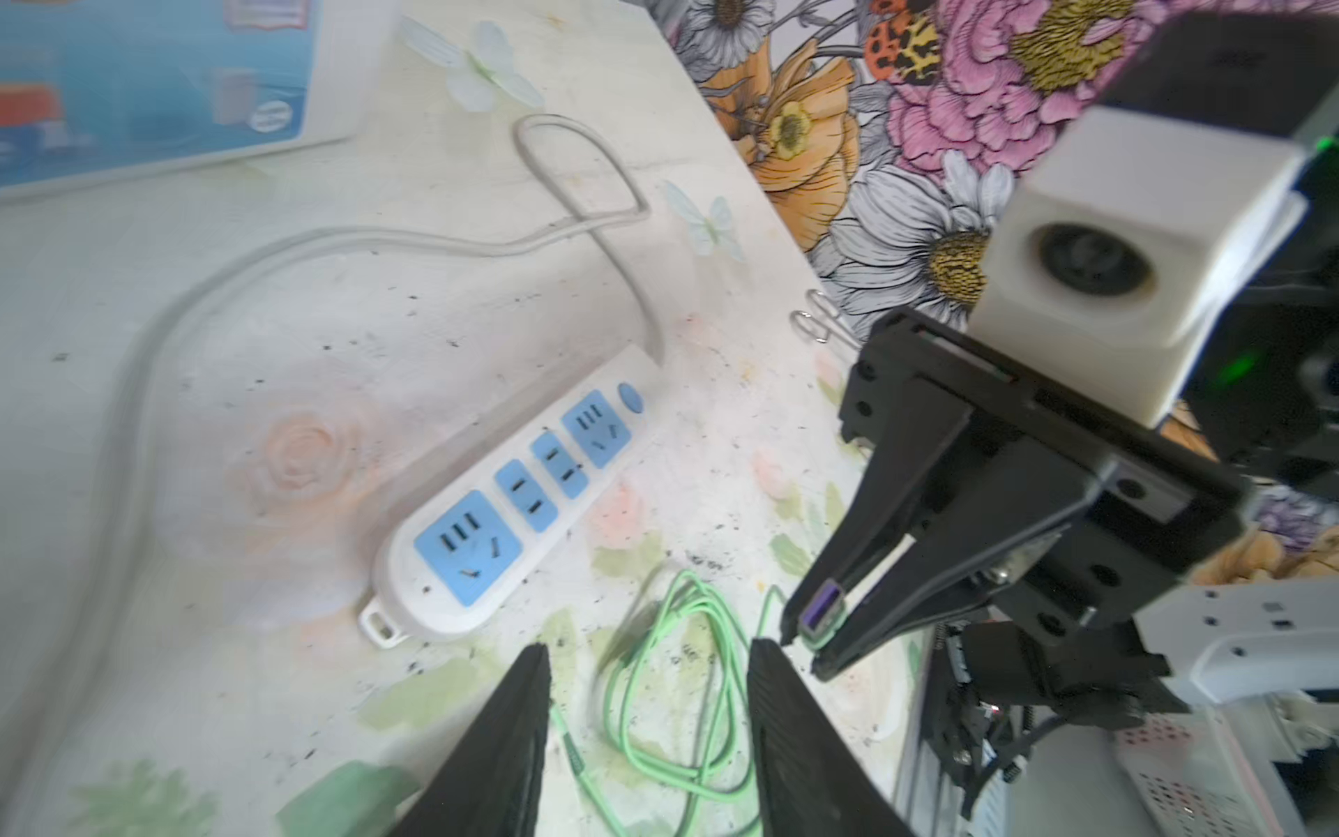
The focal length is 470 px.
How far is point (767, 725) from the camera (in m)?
0.082
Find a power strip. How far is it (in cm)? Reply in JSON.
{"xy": [462, 550], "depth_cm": 19.7}
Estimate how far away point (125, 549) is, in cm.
15.7
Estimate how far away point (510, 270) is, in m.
0.307
